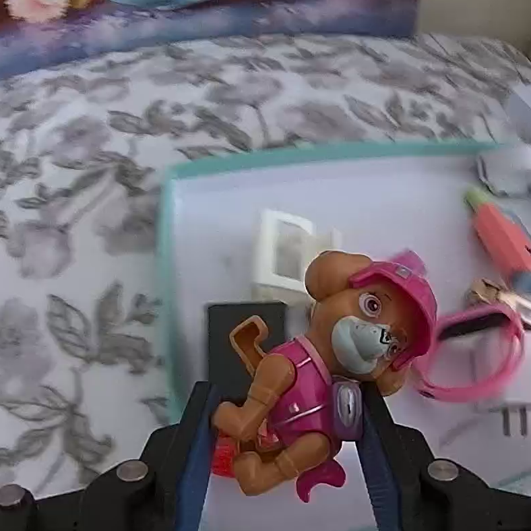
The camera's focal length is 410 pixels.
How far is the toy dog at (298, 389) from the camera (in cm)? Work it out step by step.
Physical size ≈ 7.5 cm
Edge pixels: (239, 483), (380, 261)
Apparent size = √((380 - 239)² + (483 - 261)²) = 263 px
Depth = focal length · physical size / apparent size = 410 · 7.5 / 263 = 11.7 cm
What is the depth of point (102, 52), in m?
0.40
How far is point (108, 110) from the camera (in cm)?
33.8
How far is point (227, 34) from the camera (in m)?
0.41
